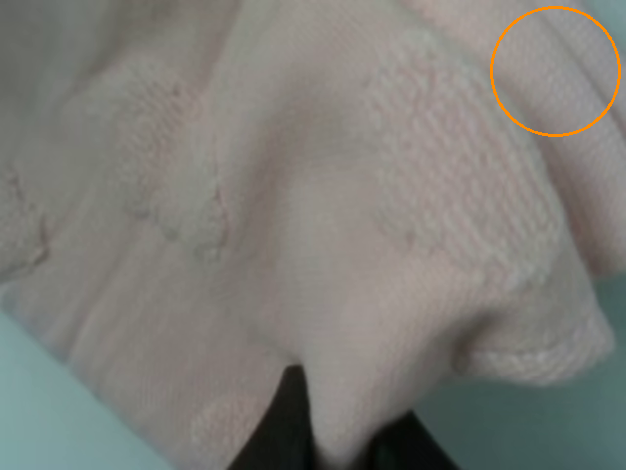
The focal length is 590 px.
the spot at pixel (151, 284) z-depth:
14.1 cm
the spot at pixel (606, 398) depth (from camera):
13.2 cm
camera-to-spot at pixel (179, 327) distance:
14.1 cm
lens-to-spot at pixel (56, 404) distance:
16.4 cm
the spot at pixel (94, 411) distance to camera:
16.1 cm
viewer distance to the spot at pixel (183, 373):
14.1 cm
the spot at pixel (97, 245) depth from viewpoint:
14.3 cm
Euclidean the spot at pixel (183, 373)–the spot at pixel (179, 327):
1.1 cm
